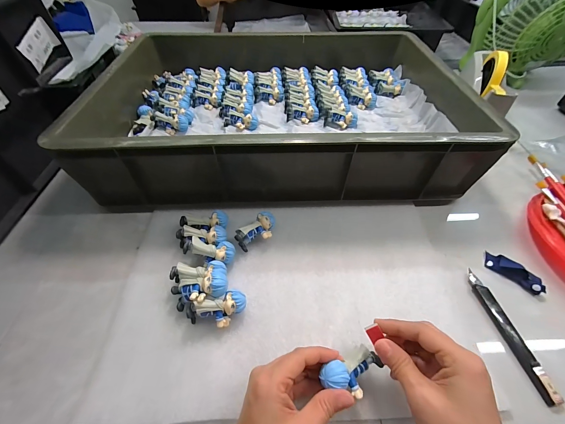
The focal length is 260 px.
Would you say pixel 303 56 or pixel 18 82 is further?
pixel 303 56

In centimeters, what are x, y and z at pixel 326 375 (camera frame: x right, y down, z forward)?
(3.9, 14.6, 23.2)

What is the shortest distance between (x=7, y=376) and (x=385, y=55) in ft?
2.711

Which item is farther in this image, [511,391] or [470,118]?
[470,118]

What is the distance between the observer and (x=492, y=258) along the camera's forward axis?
13.75 inches

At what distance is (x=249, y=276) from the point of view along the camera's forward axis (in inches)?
13.19

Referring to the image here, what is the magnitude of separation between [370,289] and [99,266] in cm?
35.9

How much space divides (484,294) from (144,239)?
17.76 inches

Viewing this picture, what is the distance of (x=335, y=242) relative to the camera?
0.378 meters

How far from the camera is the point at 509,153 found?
0.502m

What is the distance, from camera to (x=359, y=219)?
40.6 centimetres

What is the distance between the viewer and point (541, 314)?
31.0 centimetres

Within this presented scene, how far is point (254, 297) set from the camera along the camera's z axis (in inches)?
12.53

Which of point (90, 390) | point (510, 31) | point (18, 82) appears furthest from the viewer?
point (510, 31)

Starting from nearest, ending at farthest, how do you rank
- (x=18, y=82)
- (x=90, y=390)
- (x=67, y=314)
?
(x=90, y=390)
(x=67, y=314)
(x=18, y=82)

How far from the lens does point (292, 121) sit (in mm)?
514

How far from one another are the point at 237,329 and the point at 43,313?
242 mm

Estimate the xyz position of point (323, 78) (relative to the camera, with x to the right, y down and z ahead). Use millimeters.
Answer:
(92, -299, 585)

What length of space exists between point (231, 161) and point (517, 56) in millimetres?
723

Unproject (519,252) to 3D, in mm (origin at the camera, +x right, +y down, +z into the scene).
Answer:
(327, 55, 361)

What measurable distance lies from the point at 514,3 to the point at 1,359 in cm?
105.0

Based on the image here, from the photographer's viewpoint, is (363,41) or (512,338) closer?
(512,338)

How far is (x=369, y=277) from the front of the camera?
0.337m
